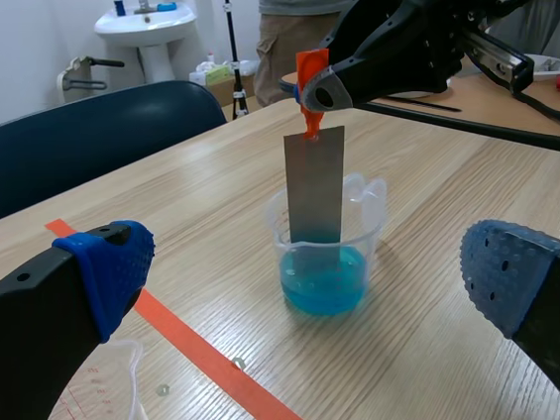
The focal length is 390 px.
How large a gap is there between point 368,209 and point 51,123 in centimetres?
52.3

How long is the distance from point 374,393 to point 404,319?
0.245 ft

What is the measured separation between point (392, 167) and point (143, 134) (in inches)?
16.57

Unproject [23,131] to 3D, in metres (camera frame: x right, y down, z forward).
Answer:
(-0.382, -0.117, 0.574)

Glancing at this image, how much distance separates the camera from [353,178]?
0.339 m

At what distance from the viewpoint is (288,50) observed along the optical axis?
3.722 ft

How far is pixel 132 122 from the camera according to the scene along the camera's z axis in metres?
0.665

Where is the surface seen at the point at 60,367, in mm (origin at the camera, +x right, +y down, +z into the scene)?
(-45, 32, 77)

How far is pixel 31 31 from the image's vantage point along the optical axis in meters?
1.953

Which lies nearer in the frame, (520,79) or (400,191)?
(520,79)

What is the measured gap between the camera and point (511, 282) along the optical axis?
0.087 m

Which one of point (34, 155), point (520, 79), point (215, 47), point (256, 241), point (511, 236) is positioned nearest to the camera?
point (511, 236)

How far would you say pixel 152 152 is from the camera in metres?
0.689

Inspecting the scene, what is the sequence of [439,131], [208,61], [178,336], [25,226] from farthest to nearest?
[208,61]
[439,131]
[25,226]
[178,336]

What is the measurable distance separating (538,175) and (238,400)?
46.1cm

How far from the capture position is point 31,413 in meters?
0.069

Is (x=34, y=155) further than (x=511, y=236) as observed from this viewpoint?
Yes

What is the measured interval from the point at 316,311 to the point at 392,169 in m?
0.281

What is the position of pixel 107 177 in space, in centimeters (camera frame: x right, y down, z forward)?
(-25.1, -4.7, 56.5)

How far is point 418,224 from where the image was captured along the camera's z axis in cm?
42.6

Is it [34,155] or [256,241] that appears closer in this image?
[256,241]

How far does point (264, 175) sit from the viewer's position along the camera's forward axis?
21.31 inches

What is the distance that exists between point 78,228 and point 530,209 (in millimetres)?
523
